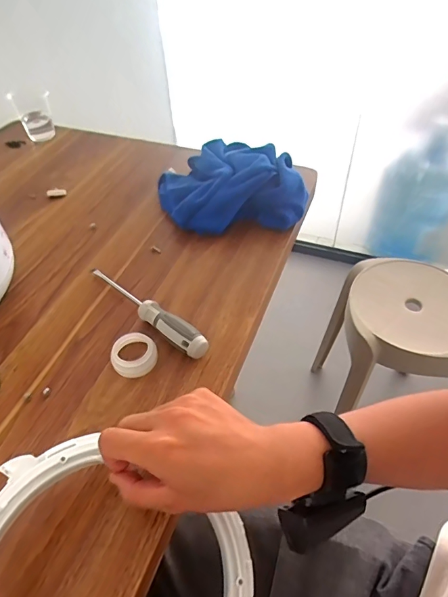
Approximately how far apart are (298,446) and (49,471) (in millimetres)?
180

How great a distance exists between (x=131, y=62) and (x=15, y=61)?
2.559 feet

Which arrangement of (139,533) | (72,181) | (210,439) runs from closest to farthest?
(210,439) → (139,533) → (72,181)

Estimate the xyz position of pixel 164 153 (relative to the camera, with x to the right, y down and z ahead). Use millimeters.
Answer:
(-103, -250, 709)

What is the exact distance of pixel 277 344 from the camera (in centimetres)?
125.5

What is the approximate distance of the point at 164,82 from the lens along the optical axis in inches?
57.09

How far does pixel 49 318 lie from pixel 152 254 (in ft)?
0.486

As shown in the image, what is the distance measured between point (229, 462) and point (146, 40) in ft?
4.793

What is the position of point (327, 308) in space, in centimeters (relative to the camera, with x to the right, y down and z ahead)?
(33.9, 3.2, 134.1)

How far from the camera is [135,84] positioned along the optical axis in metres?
1.442

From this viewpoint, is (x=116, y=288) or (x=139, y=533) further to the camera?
(x=116, y=288)

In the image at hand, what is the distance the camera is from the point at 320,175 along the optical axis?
5.480ft

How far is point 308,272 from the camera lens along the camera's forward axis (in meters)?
1.463

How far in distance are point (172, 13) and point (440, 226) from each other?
107.0 cm

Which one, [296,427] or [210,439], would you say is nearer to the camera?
[210,439]

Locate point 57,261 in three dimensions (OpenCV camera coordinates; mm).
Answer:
(-213, -47, 528)

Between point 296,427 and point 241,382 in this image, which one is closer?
point 296,427

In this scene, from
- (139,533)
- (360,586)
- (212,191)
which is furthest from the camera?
(212,191)

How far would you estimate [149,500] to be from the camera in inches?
11.30

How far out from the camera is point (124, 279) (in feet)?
1.646

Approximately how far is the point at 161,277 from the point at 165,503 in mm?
275

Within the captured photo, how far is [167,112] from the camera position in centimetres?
152.2

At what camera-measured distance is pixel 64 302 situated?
1.564 ft
